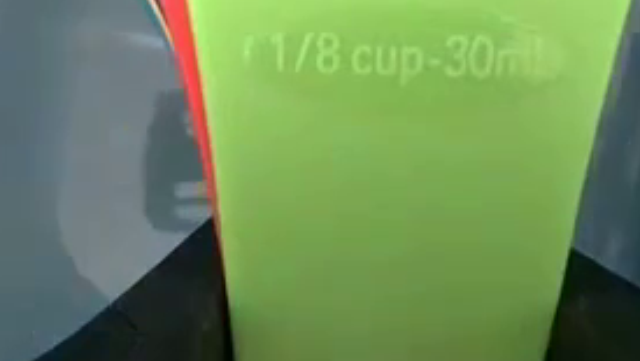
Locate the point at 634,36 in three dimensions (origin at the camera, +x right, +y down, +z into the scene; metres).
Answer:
(0.065, -0.030, 0.155)

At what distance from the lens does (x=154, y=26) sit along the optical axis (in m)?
0.159

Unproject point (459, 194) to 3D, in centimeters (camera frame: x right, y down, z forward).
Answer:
(1.3, 0.1, 7.1)

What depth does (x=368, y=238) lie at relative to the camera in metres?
0.073

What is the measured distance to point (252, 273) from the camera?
7.5 centimetres

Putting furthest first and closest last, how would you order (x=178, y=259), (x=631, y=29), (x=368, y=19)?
(x=631, y=29) > (x=178, y=259) > (x=368, y=19)

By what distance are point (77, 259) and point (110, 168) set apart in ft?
0.072

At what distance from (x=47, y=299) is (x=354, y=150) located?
123 millimetres

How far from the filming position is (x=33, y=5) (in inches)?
6.22

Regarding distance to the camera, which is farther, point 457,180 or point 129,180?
point 129,180

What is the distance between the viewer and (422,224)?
0.073 m

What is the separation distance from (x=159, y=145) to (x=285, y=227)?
3.81 inches

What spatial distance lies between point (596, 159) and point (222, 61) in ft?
0.381

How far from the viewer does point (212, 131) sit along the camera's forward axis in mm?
69

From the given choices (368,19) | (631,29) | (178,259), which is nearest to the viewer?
(368,19)

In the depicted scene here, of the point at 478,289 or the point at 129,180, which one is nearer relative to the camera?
the point at 478,289

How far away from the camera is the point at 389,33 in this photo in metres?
0.063

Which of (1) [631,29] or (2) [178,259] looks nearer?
(2) [178,259]

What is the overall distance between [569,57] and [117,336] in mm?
48

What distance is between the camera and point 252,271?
0.075 metres

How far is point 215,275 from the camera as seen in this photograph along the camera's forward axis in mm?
85

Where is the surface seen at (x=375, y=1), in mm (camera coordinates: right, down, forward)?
(5, -15, 62)

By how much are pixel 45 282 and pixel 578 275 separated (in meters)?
0.123
